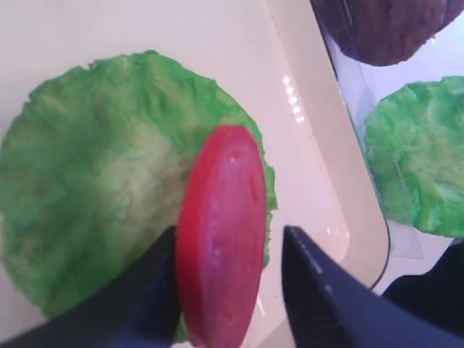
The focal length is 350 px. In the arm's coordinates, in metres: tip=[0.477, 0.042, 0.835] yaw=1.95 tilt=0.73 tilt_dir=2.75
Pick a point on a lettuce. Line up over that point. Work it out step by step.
Lettuce: pixel (93, 196)
Spot straight below the gripper: (235, 239)
Gap right in the picture ~ -0.040 m
Gap up in the picture ~ 0.016 m
Picture right, in the arm's axes = (cos(yaw), sin(yaw)) = (cos(1.95), sin(1.95)) = (-0.370, 0.929)
Picture up, in the arm's axes = (-sin(yaw), cos(yaw)) = (-0.929, -0.370)
Move = gap right * picture right + gap up * picture up = -0.040 * (-0.370, 0.929) + 0.016 * (-0.929, -0.370) = (0.000, -0.043) m
New position = tip + move = (0.477, 0.042) + (0.000, -0.043) = (0.477, -0.001) m
Distance to move = sqrt(0.000**2 + (-0.043)**2) = 0.043 m
Lined up to begin with (within 0.02 m)? 0.043 >= 0.02, so no
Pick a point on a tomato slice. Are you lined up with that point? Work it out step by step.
Tomato slice: pixel (221, 283)
Spot straight below the gripper: (235, 239)
Gap right in the picture ~ -0.012 m
Gap up in the picture ~ -0.010 m
Picture right, in the arm's axes = (cos(yaw), sin(yaw)) = (cos(1.95), sin(1.95)) = (-0.370, 0.929)
Picture up, in the arm's axes = (-sin(yaw), cos(yaw)) = (-0.929, -0.370)
Move = gap right * picture right + gap up * picture up = -0.012 * (-0.370, 0.929) + (-0.010) * (-0.929, -0.370) = (0.014, -0.007) m
New position = tip + move = (0.477, 0.042) + (0.014, -0.007) = (0.491, 0.035) m
Distance to move = sqrt(0.014**2 + (-0.007)**2) = 0.016 m
Lined up (within 0.02 m)? 0.016 < 0.02, so yes
